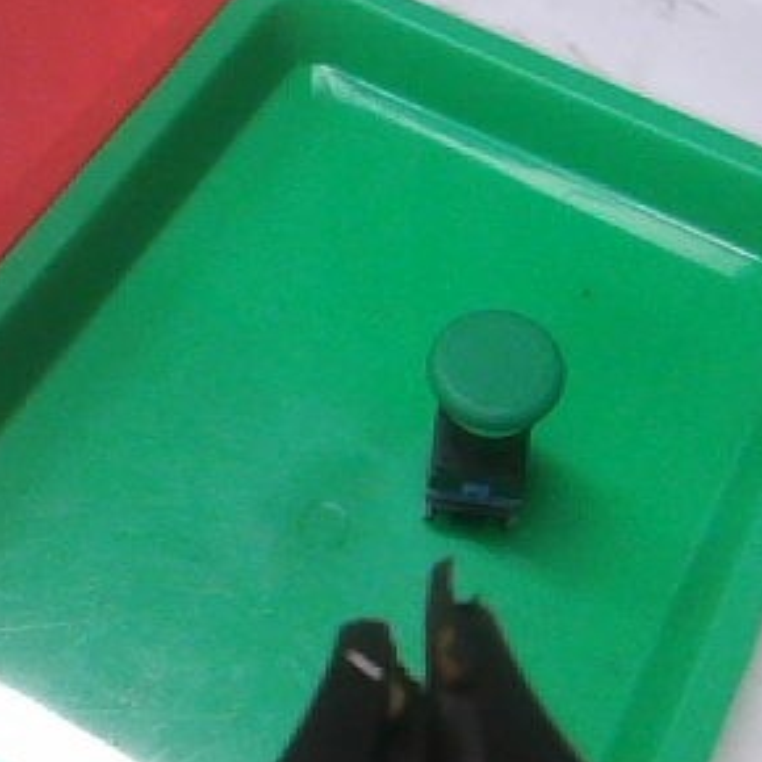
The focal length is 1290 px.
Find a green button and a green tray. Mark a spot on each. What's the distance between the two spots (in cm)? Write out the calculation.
Green button: pixel (495, 366), depth ≈ 35.4 cm
Green tray: pixel (40, 618), depth ≈ 38.4 cm
Offset in the image plane ≈ 15.2 cm
Depth offset = 38.4 - 35.4 = 3.0 cm
Straight-line distance = sqrt(offset in the image plane^2 + depth offset^2) = sqrt(15.2^2 + 3.0^2) = 15.5 cm
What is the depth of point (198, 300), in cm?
44.5
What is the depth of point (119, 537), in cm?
39.9
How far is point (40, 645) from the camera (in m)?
0.380
